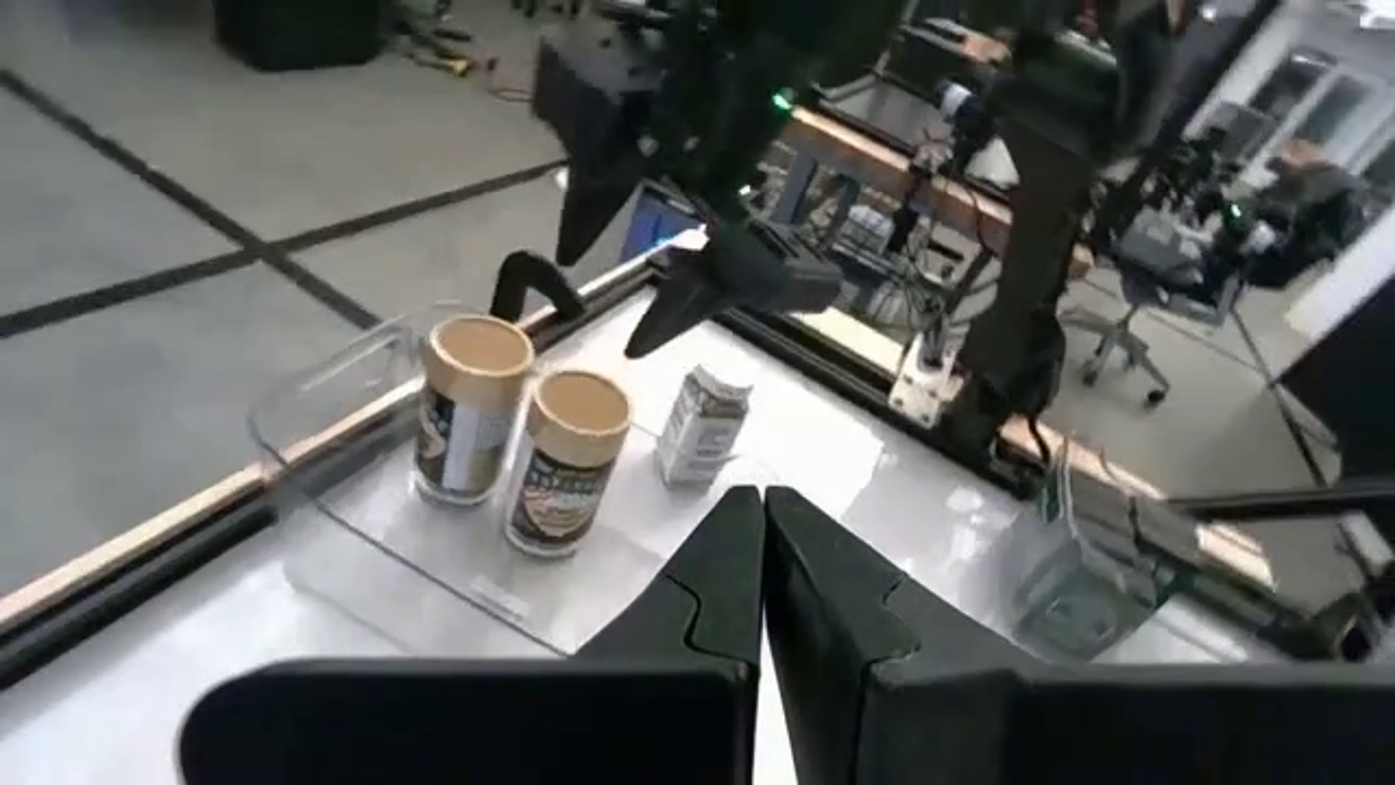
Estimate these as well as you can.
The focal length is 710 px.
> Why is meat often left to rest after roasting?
Resting lets the juices settle back into the meat, so less runs out when it is cut.
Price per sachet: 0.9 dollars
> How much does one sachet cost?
0.9 dollars
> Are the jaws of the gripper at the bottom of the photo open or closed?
The tips of the jaws are closed together.
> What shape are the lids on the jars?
The lids are round.
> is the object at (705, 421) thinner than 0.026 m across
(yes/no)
No
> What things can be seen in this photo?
There are two jars with tan lids, a small carton, clear plastic containers, black robot grippers, a white table, and an office chair and workbench in the background.
